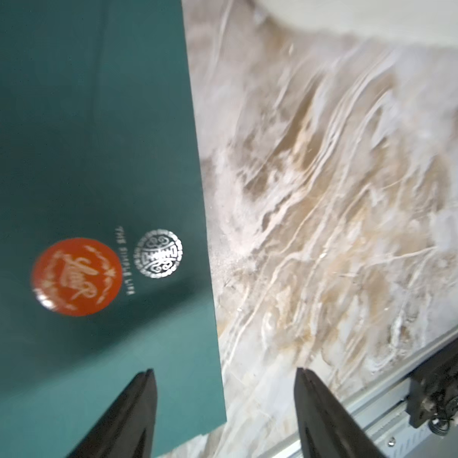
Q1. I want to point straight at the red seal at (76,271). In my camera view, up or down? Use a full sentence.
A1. In this camera frame, the fingers aim at the red seal at (76,271) once they move up.

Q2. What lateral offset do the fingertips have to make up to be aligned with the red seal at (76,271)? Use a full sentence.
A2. Measured sideways from the fingers, the position of the red seal at (76,271) is 5.8 cm left.

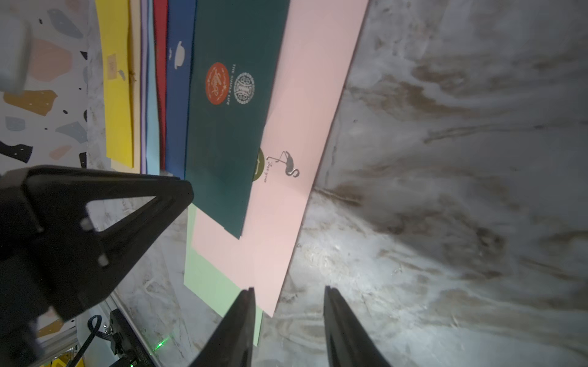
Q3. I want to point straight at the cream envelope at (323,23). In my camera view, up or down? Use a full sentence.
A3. In this camera frame, the fingers aim at the cream envelope at (323,23) once they move up.

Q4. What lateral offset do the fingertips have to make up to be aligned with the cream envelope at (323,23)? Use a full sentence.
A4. Measured sideways from the fingers, the position of the cream envelope at (323,23) is 1.9 cm right.

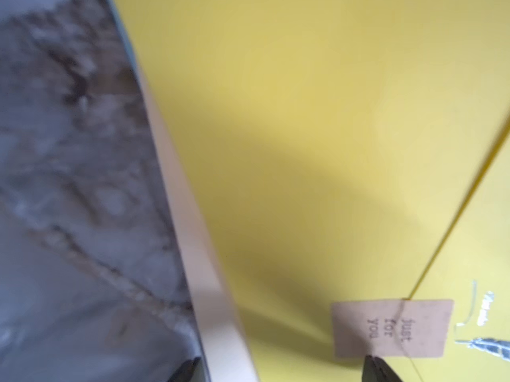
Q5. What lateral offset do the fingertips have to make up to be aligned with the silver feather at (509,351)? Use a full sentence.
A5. Measured sideways from the fingers, the position of the silver feather at (509,351) is 8.8 cm right.

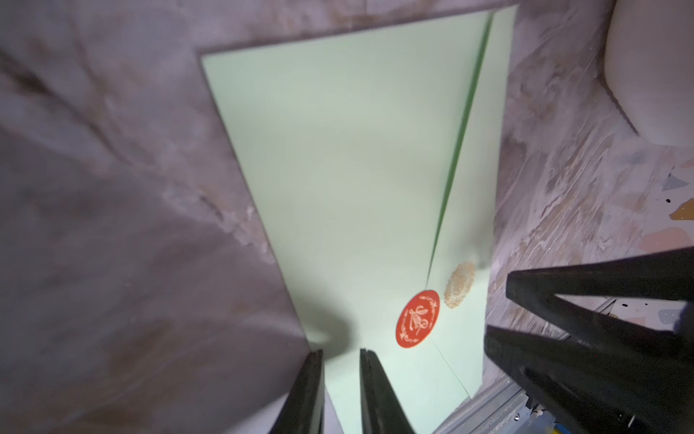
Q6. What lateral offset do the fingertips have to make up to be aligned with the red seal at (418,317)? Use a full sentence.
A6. Measured sideways from the fingers, the position of the red seal at (418,317) is 3.8 cm right.

